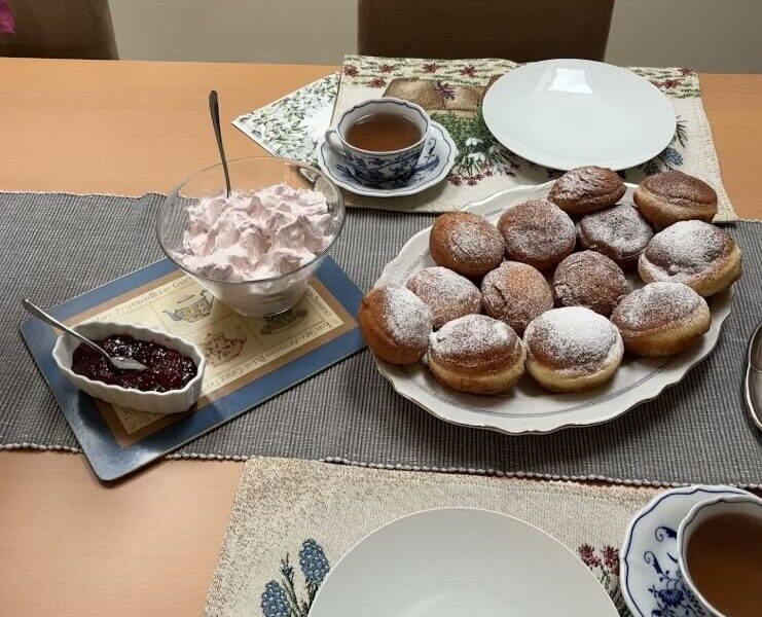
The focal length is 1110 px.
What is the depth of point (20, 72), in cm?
137.9
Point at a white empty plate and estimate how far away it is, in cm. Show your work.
Position in the image: (460, 572)
Edge pixels: (330, 572), (593, 576)
Size in pixels = sqrt((593 - 330)**2 + (576 - 572)**2) = 263 px
Actual size ~ 20.1 cm
Distance = focal length * actual size / size in pixels = 1110 * 20.1 / 263 = 84.8 cm
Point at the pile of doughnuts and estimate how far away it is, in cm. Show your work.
Position in the image: (559, 284)
Edge pixels: (365, 339), (732, 238)
Size in pixels = sqrt((732 - 365)**2 + (339 - 238)**2) = 381 px
Actual size ~ 35.2 cm
Distance = focal length * actual size / size in pixels = 1110 * 35.2 / 381 = 102.6 cm
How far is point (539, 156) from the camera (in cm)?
124.4
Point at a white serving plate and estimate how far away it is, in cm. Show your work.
Position in the image: (528, 392)
Edge pixels: (376, 358), (679, 379)
Size in pixels = sqrt((679 - 376)**2 + (379 - 358)**2) = 304 px
Actual size ~ 26.6 cm
Distance = focal length * actual size / size in pixels = 1110 * 26.6 / 304 = 97.1 cm
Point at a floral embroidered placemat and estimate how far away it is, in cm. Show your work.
Position in the image: (468, 125)
Edge pixels: (233, 121), (711, 142)
Size in pixels = sqrt((711 - 233)**2 + (142 - 121)**2) = 478 px
Actual size ~ 56.7 cm
Distance = focal length * actual size / size in pixels = 1110 * 56.7 / 478 = 131.7 cm
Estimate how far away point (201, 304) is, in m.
1.090
